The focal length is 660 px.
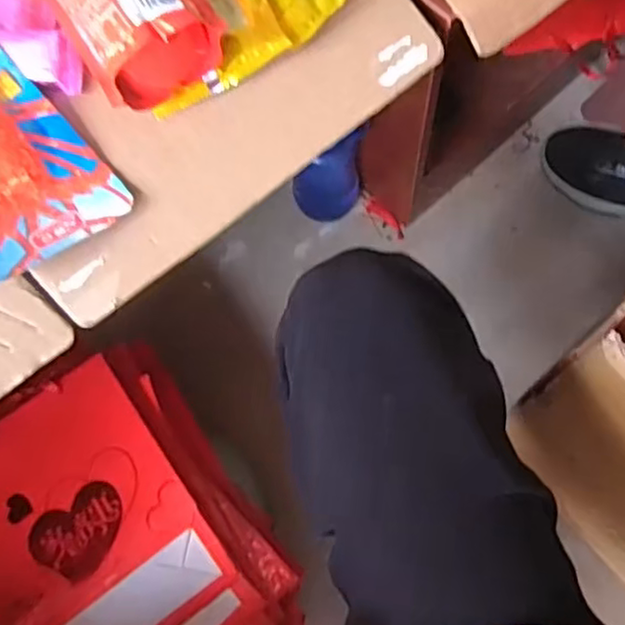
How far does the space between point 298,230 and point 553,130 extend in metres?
0.408

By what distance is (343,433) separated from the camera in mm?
414

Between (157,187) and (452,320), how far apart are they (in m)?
0.215

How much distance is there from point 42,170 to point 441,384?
292 millimetres

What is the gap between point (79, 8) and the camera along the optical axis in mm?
404

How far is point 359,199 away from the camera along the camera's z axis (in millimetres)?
951

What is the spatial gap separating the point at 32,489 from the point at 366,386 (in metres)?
0.421

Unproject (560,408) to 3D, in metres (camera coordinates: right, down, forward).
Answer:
(0.227, 0.084, 0.579)

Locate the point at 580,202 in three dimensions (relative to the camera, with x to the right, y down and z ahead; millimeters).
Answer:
(379, -155, 881)

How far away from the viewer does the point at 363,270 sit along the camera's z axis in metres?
0.432

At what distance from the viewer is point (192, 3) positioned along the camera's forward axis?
40.4cm

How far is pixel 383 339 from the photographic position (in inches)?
16.12

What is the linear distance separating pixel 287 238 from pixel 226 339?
0.172 m

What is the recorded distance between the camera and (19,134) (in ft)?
1.466

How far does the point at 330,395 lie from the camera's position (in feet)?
1.381

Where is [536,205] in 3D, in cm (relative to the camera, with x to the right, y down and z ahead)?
(32.5, -15.5, 90.9)

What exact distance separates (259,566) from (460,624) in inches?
11.84

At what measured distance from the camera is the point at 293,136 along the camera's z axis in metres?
0.460
